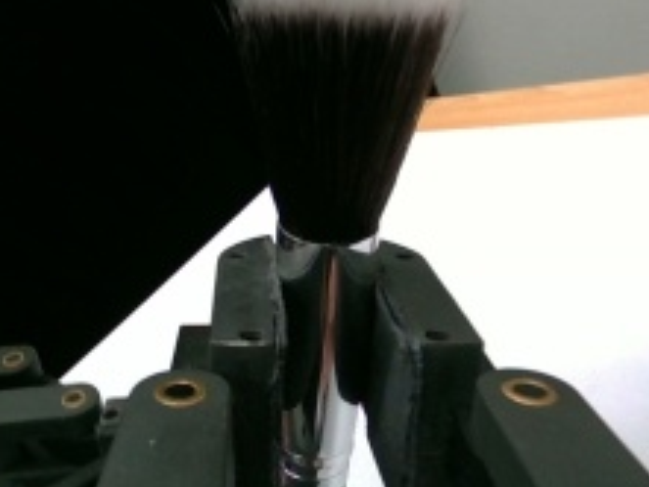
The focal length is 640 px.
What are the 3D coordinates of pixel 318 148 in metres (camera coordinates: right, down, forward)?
(-0.001, -0.012, 0.079)

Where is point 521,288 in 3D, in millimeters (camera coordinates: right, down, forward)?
(105, 25, 355)

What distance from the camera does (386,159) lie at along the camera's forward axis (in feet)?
0.265

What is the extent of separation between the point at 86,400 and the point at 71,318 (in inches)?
48.20

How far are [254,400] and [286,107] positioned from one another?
36 millimetres

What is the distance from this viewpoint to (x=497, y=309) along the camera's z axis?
13.81 inches

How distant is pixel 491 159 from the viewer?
0.478 m

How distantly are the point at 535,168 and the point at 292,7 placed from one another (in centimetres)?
40.0

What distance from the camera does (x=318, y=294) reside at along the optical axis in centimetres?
8.7

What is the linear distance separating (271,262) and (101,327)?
1.301 m

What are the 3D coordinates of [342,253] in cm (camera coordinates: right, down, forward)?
(0.2, 0.1, 8.6)

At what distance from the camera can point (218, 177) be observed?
59.26 inches

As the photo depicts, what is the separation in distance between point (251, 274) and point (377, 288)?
18 mm

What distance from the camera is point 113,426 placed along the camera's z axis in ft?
0.402

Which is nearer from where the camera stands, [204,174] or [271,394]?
[271,394]

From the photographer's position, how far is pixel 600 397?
0.280m

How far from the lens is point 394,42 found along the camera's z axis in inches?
2.81

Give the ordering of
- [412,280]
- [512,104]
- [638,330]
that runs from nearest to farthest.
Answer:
[412,280] → [638,330] → [512,104]

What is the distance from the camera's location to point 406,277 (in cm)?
9.4

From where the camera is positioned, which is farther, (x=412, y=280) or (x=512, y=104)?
(x=512, y=104)

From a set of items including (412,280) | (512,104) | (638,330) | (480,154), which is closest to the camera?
(412,280)

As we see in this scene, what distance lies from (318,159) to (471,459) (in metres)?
0.040

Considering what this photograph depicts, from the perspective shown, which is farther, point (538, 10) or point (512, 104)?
point (538, 10)
